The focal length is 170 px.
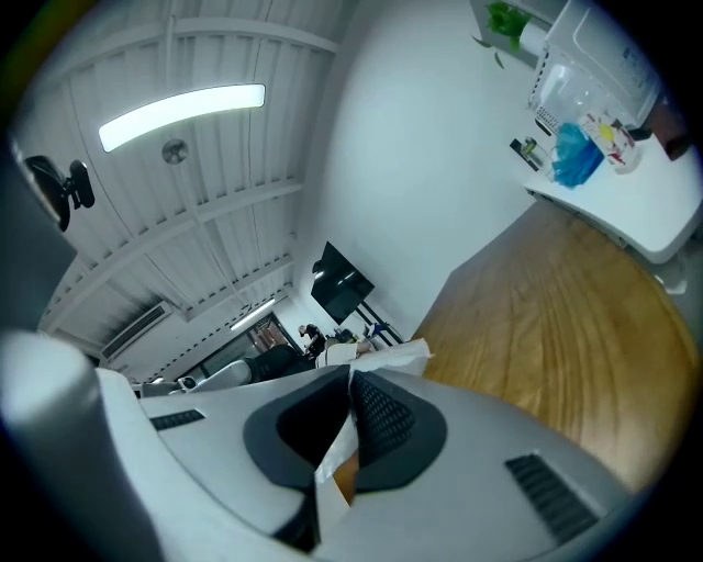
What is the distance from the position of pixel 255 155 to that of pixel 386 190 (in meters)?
1.430

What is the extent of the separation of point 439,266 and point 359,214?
94.0 cm

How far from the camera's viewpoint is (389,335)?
2.088 meters

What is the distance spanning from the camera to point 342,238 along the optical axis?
2032 mm

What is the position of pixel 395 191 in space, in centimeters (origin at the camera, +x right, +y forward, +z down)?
(37.8, 126.7, -73.5)

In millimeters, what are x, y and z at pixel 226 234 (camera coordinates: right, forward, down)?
(-1652, 1862, -595)

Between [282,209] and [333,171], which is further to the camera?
[282,209]

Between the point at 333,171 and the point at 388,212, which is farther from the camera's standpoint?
the point at 333,171

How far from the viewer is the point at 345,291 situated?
73.12 inches

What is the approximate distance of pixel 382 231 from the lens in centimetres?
157.3

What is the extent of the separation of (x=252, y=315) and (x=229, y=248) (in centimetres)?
170.2

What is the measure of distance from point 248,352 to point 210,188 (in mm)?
3719

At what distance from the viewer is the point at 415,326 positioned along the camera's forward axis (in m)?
1.900

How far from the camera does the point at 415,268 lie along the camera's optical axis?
1.519m

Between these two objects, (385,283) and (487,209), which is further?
(385,283)

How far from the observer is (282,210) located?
2.324 meters

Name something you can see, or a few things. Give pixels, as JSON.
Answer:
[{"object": "plastic bag", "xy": [391, 353]}]

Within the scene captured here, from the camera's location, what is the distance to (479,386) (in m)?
0.171
